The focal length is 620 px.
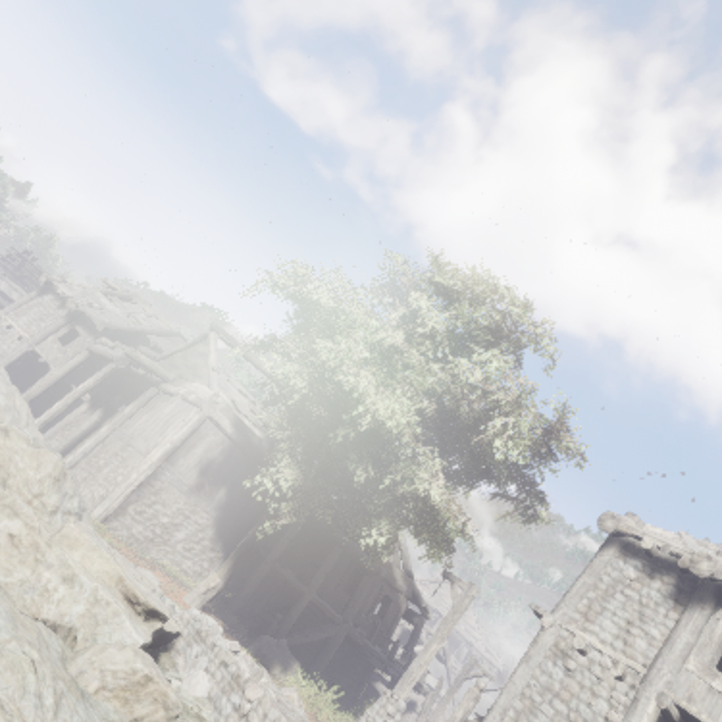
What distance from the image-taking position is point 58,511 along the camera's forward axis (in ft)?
43.2

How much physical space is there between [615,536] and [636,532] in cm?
55

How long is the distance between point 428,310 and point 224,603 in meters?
12.6

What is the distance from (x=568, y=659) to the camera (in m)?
14.9

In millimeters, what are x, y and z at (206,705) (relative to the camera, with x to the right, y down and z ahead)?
(-2446, 5640, 11760)

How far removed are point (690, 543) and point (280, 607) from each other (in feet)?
56.3

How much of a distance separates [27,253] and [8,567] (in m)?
48.3

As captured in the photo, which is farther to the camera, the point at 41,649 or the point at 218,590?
the point at 218,590

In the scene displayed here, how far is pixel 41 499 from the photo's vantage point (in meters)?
12.9

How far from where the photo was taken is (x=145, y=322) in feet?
125

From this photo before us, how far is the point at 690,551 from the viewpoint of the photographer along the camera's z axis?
1451cm

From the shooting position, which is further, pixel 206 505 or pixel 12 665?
pixel 206 505

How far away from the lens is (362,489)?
17963mm

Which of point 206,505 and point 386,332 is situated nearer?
point 386,332

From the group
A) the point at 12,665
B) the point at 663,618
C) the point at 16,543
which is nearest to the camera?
the point at 12,665

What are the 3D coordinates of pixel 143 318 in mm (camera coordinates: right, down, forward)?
(-12632, -2883, 38549)

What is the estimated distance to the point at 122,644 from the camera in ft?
29.8

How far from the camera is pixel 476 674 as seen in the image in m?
28.5

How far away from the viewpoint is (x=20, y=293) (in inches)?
1919

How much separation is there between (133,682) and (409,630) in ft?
143

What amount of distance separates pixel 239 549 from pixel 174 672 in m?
7.45

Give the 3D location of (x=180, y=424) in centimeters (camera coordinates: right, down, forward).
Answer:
(-636, 207, 2400)

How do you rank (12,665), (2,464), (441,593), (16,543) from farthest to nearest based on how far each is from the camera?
(441,593), (2,464), (16,543), (12,665)
